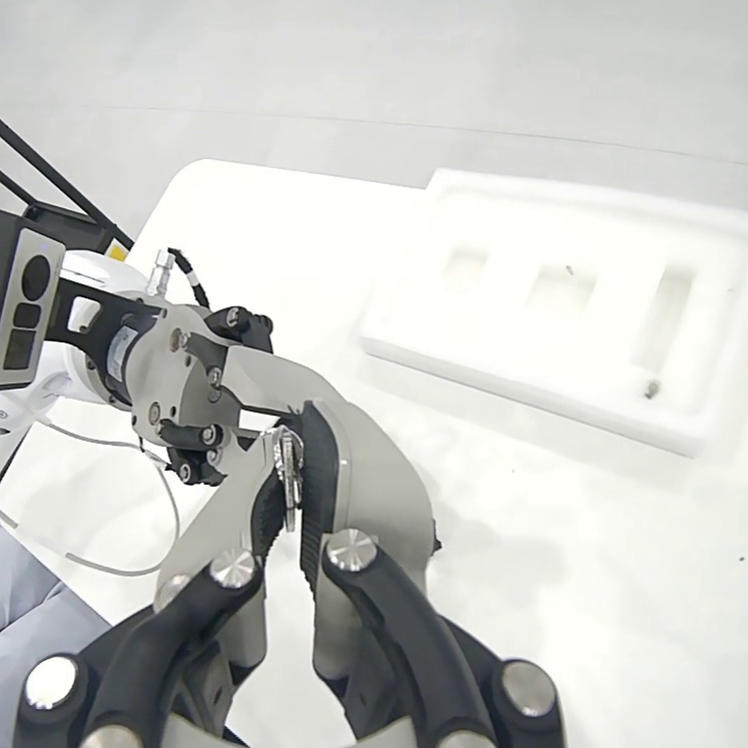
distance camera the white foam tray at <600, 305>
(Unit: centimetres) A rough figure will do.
About 40 cm.
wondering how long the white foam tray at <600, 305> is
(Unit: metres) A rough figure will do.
Maybe 0.30 m.
